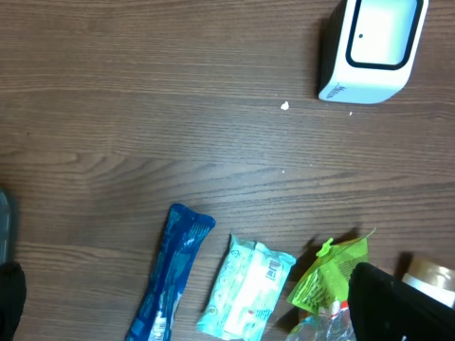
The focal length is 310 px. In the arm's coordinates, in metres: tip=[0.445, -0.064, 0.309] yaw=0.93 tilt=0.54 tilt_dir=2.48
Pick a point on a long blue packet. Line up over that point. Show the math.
Long blue packet: pixel (191, 225)
Where the gripper would land: (178, 218)
Gap right in the picture ≈ 0.015 m
Gap up in the picture ≈ -0.007 m
Picture right, in the arm's axes = (cos(yaw), sin(yaw)) = (cos(0.93), sin(0.93)) = (0.598, 0.802)
Picture up, in the arm's axes = (-sin(yaw), cos(yaw)) = (-0.802, 0.598)
Move = gap right × picture right + gap up × picture up = 0.015 × (0.598, 0.802) + (-0.007) × (-0.802, 0.598) = (0.015, 0.008) m
Goal = tip + move = (0.445, -0.064) + (0.015, 0.008) = (0.460, -0.056) m
Distance to move = √(0.015² + 0.008²) = 0.017 m
Lined up before the move (within 0.02 m)? 0.017 < 0.02, so yes
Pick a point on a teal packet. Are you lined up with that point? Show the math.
Teal packet: pixel (255, 268)
Where the gripper would land: (178, 218)
Gap right in the picture ≈ 0.094 m
Gap up in the picture ≈ -0.058 m
Picture right, in the arm's axes = (cos(yaw), sin(yaw)) = (cos(0.93), sin(0.93)) = (0.598, 0.802)
Picture up, in the arm's axes = (-sin(yaw), cos(yaw)) = (-0.802, 0.598)
Move = gap right × picture right + gap up × picture up = 0.094 × (0.598, 0.802) + (-0.058) × (-0.802, 0.598) = (0.103, 0.041) m
Goal = tip + move = (0.445, -0.064) + (0.103, 0.041) = (0.548, -0.023) m
Distance to move = √(0.103² + 0.041²) = 0.111 m
Lined up (within 0.02 m)? 0.111 ≥ 0.02, so no
